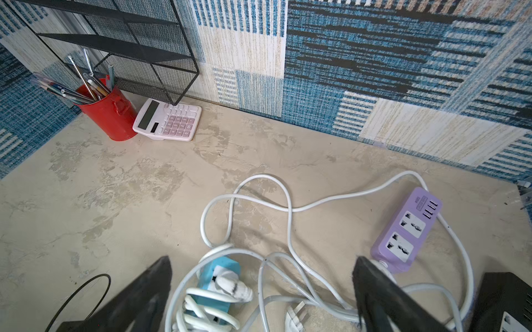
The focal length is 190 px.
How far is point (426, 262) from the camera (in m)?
0.33
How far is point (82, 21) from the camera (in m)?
0.52
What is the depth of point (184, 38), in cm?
42.4
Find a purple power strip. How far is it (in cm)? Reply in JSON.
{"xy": [398, 244], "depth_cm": 31.6}
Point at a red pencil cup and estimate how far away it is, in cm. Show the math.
Pixel: (111, 112)
Opposite edges: (98, 126), (126, 99)
Apparent span = sqrt((126 - 98)**2 + (126 - 99)**2) = 39 px
Physical span ~ 9.0 cm
Depth = focal length * physical span / apparent span = 190 * 9.0 / 39 = 43.8 cm
